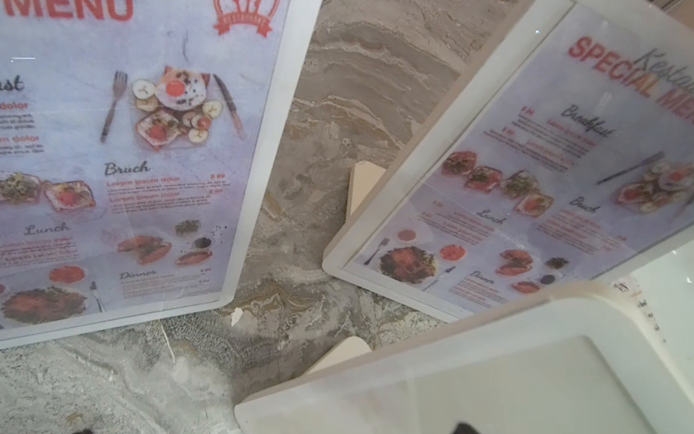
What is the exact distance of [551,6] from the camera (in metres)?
0.18

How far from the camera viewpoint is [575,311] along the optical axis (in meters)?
0.11

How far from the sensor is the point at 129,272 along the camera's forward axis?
0.624 feet

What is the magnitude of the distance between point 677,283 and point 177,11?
551 mm

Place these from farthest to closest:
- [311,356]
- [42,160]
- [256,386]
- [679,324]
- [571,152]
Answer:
[679,324]
[311,356]
[256,386]
[571,152]
[42,160]

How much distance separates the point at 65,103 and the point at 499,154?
0.20 metres

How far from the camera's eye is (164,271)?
202 millimetres

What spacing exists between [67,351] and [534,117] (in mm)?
286

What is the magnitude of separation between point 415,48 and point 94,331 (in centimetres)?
39.8

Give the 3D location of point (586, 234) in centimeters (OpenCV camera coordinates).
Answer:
(13.7, 1.0, 26.7)

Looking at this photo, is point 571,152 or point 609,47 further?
point 571,152

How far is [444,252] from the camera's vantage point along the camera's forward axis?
28.4 centimetres

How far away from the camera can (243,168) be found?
0.17 metres

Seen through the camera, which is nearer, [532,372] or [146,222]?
[532,372]

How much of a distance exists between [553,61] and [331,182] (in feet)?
0.61

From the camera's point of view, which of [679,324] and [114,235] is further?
[679,324]

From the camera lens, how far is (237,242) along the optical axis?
0.684 ft

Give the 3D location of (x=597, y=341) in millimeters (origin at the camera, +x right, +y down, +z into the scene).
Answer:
(59, 28, 109)

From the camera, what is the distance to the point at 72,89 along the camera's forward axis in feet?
0.35

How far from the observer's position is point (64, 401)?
0.680ft

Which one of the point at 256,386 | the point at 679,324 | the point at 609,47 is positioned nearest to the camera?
the point at 609,47

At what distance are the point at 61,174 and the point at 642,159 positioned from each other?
10.51 inches

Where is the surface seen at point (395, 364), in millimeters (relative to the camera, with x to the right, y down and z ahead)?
(16, 50, 150)
